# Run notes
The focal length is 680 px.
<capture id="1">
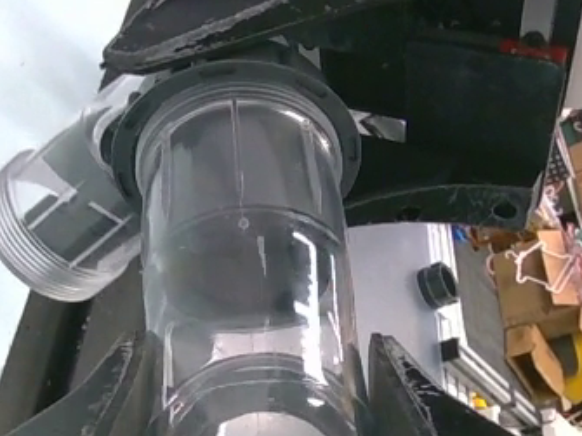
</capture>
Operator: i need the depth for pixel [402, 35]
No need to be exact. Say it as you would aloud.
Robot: twenty centimetres
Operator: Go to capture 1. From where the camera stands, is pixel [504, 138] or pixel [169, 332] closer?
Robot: pixel [169, 332]
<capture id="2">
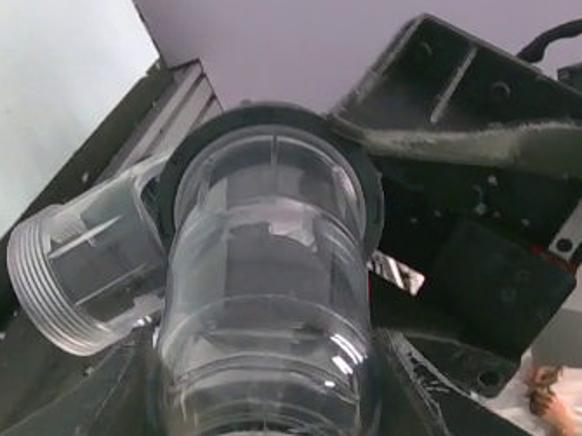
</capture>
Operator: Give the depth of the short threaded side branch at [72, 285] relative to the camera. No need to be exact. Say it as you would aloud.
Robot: twenty-one centimetres
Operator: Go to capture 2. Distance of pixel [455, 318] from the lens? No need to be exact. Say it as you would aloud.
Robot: twenty-four centimetres
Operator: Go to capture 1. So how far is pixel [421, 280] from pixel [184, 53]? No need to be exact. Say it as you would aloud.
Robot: seventy-four centimetres
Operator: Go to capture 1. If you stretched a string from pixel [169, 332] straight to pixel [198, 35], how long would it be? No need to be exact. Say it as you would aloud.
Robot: seven centimetres
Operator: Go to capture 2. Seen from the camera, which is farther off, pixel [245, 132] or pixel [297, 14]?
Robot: pixel [297, 14]
